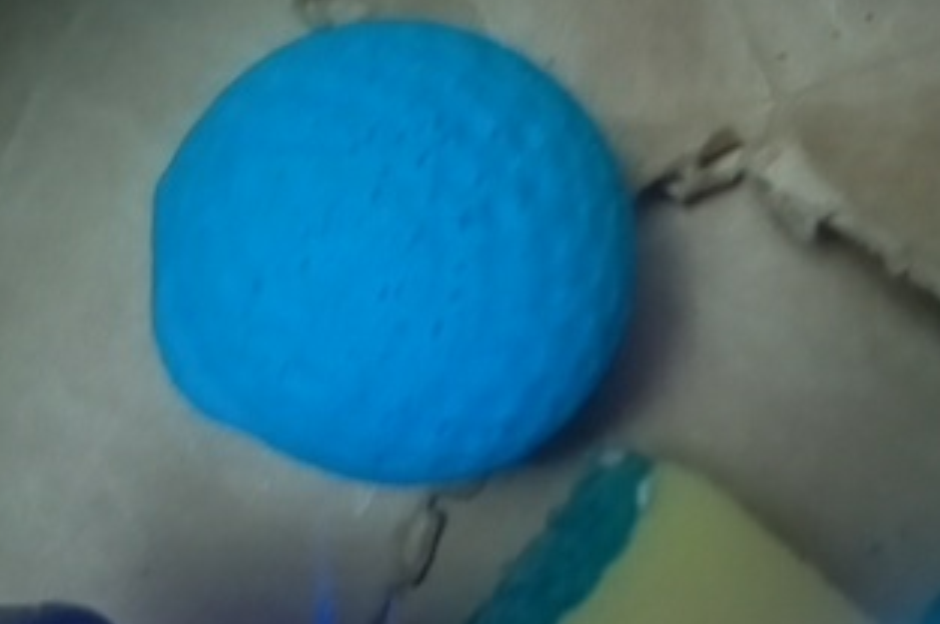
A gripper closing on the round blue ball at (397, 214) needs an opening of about 0.040 m.
